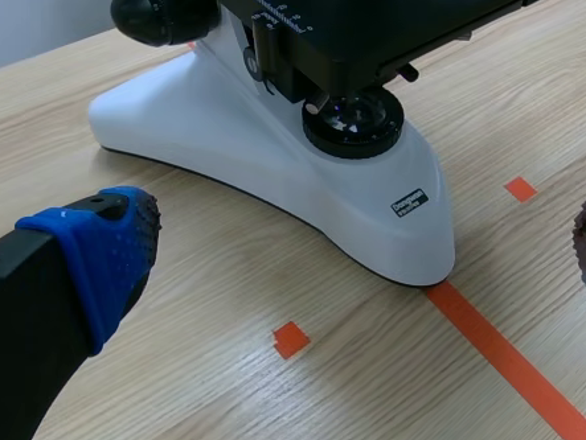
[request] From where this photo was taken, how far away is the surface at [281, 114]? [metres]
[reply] 0.341
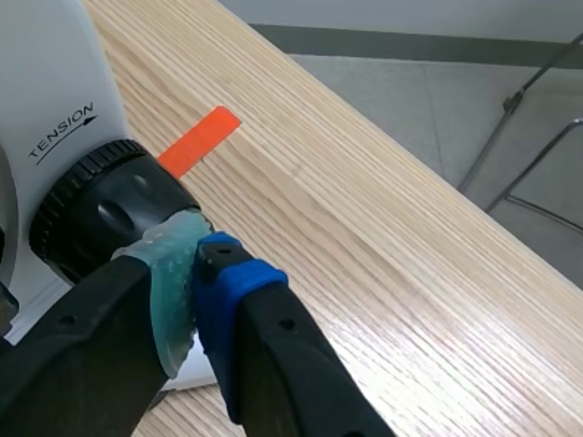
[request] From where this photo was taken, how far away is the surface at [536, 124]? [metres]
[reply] 1.400
